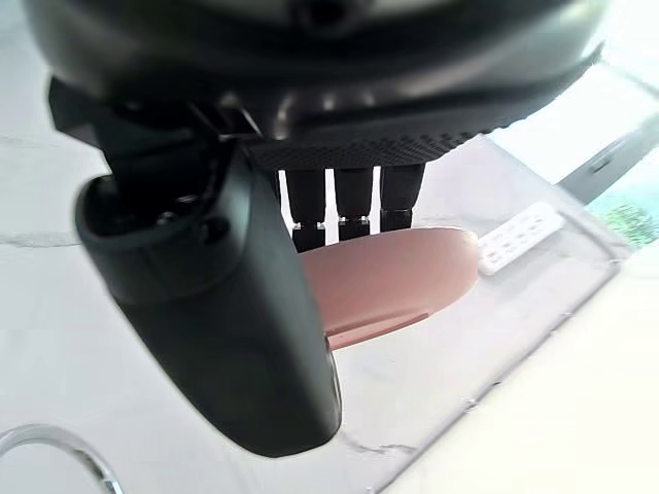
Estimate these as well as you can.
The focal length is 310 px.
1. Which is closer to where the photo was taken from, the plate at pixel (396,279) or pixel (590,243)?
The plate at pixel (396,279) is closest.
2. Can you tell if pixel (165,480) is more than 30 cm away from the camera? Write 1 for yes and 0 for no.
1
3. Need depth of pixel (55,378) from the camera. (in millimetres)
Somewhere near 515 mm.
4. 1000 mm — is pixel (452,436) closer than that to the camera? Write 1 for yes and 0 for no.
1
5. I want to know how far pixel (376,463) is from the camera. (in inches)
Around 18.2 in.
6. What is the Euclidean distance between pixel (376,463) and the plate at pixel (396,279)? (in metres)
The distance is about 0.469 m.
